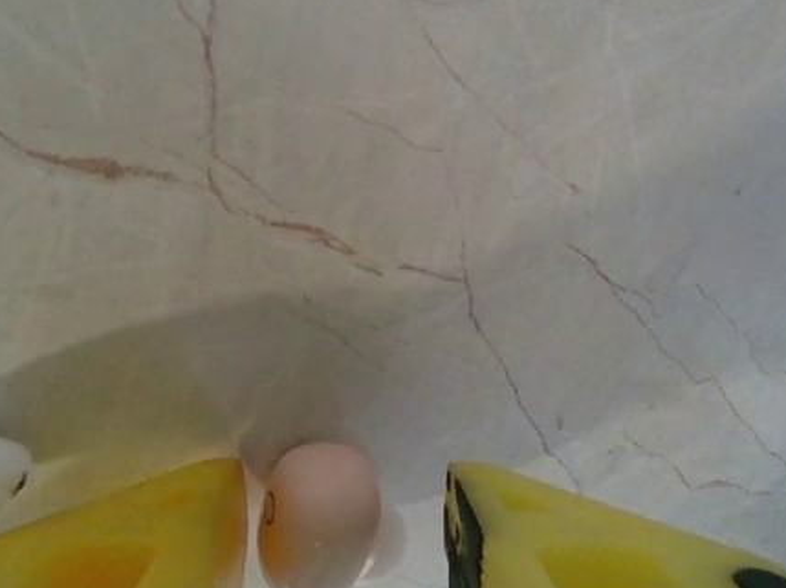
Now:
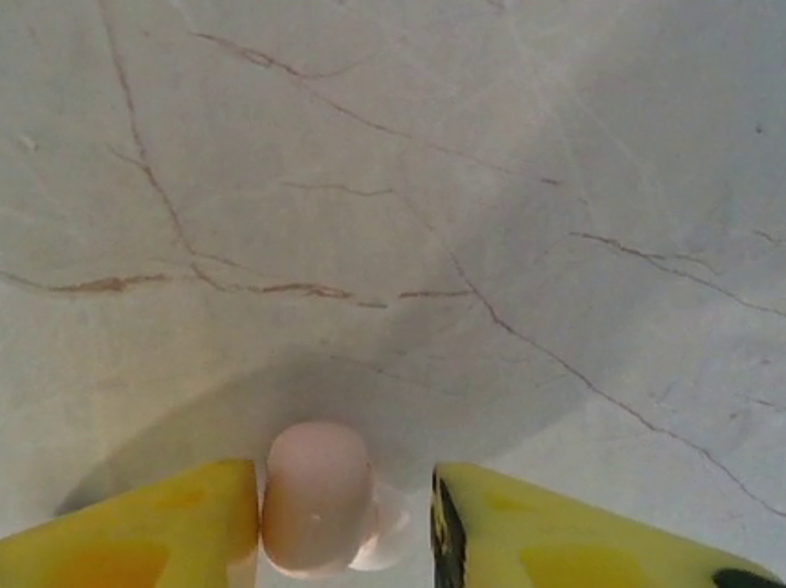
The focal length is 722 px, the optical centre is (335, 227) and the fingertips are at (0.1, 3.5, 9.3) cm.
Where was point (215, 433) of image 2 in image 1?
[150, 377]
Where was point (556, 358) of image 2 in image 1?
[503, 366]
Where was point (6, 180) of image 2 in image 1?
out of view
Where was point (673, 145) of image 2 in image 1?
[675, 184]
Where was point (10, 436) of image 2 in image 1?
out of view
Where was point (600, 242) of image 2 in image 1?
[584, 260]
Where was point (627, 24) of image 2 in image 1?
[693, 55]
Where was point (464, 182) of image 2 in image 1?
[504, 163]
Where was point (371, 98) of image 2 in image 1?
[463, 43]
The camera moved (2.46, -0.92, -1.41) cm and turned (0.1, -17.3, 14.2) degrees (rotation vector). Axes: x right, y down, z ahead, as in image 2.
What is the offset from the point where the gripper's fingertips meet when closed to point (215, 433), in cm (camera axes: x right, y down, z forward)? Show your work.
Match in image 1: (150, 377)
Lens distortion: small
With the camera's turn undone = (150, 377) rotated by (-0.1, 17.3, -14.2) degrees = (411, 388)
Shift in x = 411 - 215 = 196 px
Pixels from centre = 411 - 335 = 76 px
Depth = (focal length * move right - pixels from centre * move ahead) / shift = (722 * 2.46 - 76 * (-1.41)) / 196 = (1776.12 - (-107.16)) / 196 = 1883.28 / 196 = 9.6 cm
Right of the camera = (x - centre x) * depth / focal length = (215 - 335) * 9.6 / 722 = -1.6 cm
Down from the camera = (y - centre y) * depth / focal length = (433 - 227) * 9.6 / 722 = 2.7 cm
From the fingertips = (right, down, depth) - fingertips = (-1.6, 2.7, 9.6) - (0.1, 3.5, 9.3) = (-1.7, -0.8, 0.3) cm
Between the fingers? maybe
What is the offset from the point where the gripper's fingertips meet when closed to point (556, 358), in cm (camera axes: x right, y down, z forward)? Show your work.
Match in image 1: (503, 366)
Lens distortion: small
With the camera's turn undone = (503, 366) rotated by (-0.1, 17.3, -14.2) degrees = (792, 305)
Shift in x = 792 - 556 = 236 px
Pixels from centre = 792 - 335 = 457 px
Depth = (focal length * move right - pixels from centre * move ahead) / shift = (722 * 2.46 - 457 * (-1.41)) / 236 = (1776.12 - (-644.37)) / 236 = 2420.49 / 236 = 10.3 cm
Right of the camera = (x - centre x) * depth / focal length = (556 - 335) * 10.3 / 722 = 3.2 cm
Down from the camera = (y - centre y) * depth / focal length = (358 - 227) * 10.3 / 722 = 1.9 cm
From the fingertips = (right, down, depth) - fingertips = (3.2, 1.9, 10.3) - (0.1, 3.5, 9.3) = (3.1, -1.6, 1.0) cm
Between the fingers? no
